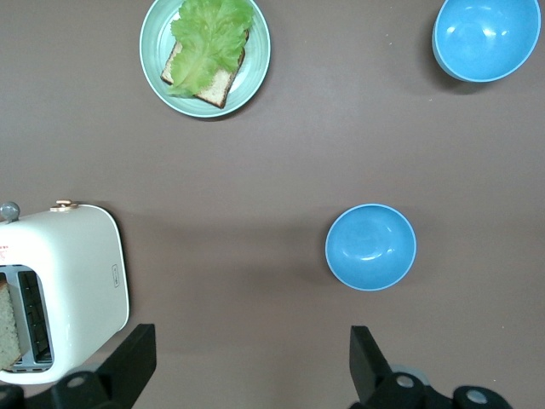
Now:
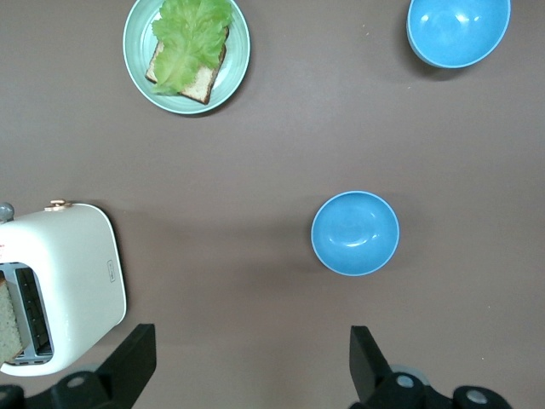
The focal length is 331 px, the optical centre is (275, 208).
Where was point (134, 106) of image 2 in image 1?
[147, 106]
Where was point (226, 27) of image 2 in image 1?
[246, 30]
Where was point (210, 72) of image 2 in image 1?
[228, 75]
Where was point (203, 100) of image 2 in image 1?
[219, 103]
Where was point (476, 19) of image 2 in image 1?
[503, 33]
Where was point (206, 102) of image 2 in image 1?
[222, 106]
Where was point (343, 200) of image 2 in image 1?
[359, 213]
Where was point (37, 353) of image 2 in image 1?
[36, 360]
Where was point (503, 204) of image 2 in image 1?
[522, 223]
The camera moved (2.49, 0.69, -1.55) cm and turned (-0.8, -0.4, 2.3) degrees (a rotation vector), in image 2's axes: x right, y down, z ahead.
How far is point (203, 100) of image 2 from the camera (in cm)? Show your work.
In image 1: (219, 103)
Lens distortion: small
With the camera's turn undone = (219, 103) rotated by (0.8, 0.4, -2.3) degrees = (217, 100)
Shift in x = 217 − 203 = 14 px
Pixels from centre = 217 − 275 = -58 px
Depth = (focal length × move right − pixels from centre × move ahead) / shift = (331 × 2.49 − (-58) × (-1.55)) / 14 = (824.19 − 89.9) / 14 = 734.29 / 14 = 52.4 cm
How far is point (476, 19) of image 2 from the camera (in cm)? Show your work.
In image 1: (503, 33)
Lens distortion: small
With the camera's turn undone = (503, 33) rotated by (0.8, 0.4, -2.3) degrees = (501, 17)
Shift in x = 501 − 476 = 25 px
Pixels from centre = 501 − 275 = 226 px
Depth = (focal length × move right − pixels from centre × move ahead) / shift = (331 × 2.49 − 226 × (-1.55)) / 25 = (824.19 − (-350.3)) / 25 = 1174.49 / 25 = 47.0 cm
